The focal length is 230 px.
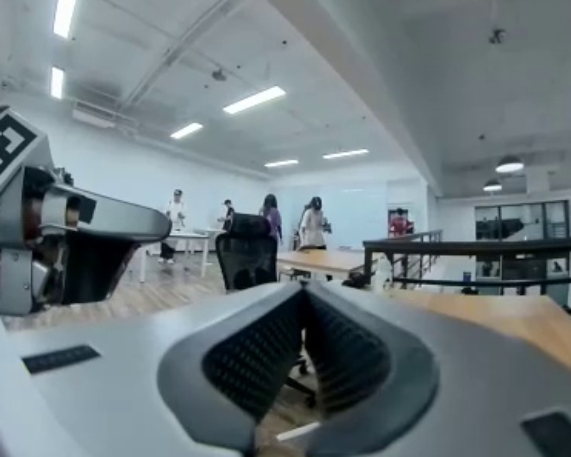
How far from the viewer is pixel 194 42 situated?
8.011ft

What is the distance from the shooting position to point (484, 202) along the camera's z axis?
16.008 ft

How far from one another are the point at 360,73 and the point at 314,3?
2.186 ft

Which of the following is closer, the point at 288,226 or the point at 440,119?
the point at 440,119

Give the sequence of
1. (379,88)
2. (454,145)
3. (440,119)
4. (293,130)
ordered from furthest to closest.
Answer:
(293,130)
(454,145)
(440,119)
(379,88)

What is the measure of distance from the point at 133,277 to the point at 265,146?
187.86 inches

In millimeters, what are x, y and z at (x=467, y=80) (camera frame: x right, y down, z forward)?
(2882, -2177, 2481)

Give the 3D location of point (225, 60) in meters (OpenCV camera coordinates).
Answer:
(-1.051, -2.645, 3.057)

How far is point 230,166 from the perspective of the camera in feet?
20.65

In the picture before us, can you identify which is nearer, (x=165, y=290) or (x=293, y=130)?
(x=165, y=290)

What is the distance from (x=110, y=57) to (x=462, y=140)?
733.9 centimetres

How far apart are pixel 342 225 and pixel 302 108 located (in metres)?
2.99

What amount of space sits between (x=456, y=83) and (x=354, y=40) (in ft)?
9.83

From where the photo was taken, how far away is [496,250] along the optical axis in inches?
39.88

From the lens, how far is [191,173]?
577.0 cm

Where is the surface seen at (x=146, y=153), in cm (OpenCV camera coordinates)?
(-342.7, -167.2, 504.7)

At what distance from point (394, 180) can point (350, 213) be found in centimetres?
140.9

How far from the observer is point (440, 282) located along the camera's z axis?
1.26 metres

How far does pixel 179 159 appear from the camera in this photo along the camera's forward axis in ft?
18.32

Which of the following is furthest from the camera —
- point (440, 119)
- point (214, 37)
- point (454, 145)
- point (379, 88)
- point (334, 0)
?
point (454, 145)

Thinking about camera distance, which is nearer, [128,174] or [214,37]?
[214,37]

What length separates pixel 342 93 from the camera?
3.82 meters

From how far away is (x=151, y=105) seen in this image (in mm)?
4571
